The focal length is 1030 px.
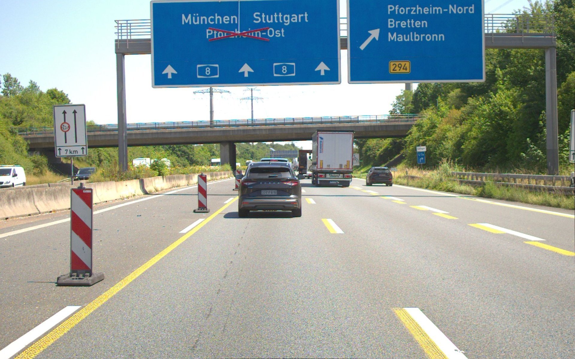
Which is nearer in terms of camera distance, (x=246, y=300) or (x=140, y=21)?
(x=246, y=300)

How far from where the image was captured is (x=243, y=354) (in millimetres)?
8198

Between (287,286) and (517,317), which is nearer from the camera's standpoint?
(517,317)

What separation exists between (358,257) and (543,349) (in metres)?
8.56

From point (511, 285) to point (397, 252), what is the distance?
521 cm

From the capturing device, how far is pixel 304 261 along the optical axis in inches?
638

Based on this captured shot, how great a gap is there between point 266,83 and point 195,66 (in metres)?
3.59

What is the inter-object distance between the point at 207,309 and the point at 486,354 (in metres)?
3.42

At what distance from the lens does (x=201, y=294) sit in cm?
1215

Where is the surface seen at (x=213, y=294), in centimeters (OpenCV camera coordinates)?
(-85, 140, 1211)

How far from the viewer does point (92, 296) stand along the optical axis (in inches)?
479

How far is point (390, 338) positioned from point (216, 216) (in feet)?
70.1

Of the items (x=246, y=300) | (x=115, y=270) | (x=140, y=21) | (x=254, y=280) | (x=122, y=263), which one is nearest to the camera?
(x=246, y=300)

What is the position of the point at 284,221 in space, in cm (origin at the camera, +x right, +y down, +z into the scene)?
(-3, 122, 2731)

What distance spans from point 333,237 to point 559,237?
5.12 m

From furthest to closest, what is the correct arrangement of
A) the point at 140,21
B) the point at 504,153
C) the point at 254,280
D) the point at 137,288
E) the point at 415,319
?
1. the point at 504,153
2. the point at 140,21
3. the point at 254,280
4. the point at 137,288
5. the point at 415,319

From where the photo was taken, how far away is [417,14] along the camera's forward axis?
50386mm

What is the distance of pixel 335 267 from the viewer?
50.2 feet

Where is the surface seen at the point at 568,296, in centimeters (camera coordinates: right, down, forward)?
(335, 142, 1214)

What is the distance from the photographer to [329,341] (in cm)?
892

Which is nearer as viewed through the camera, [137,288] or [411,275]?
[137,288]

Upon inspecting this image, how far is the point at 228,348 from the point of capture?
27.8 feet

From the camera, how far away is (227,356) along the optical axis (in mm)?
8211
